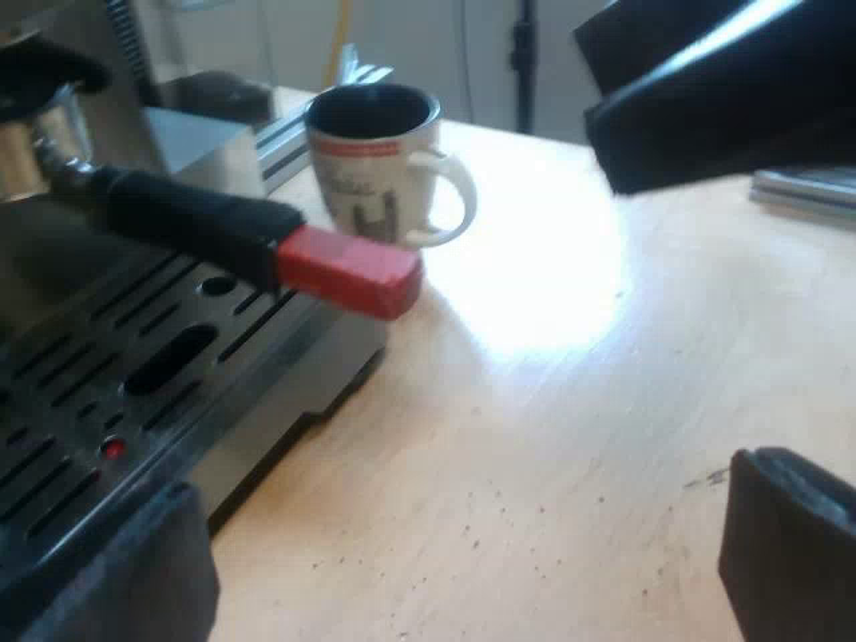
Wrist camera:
From end to end, how long is the mug at (380, 166)? In m, please. Leave out the unit.
0.11

How distant is the table at (562, 443) from the mug at (380, 166)? In m, please. Leave out the unit.
0.19

the mug at (380, 166), width
In m, please. Leave out the unit.
0.08

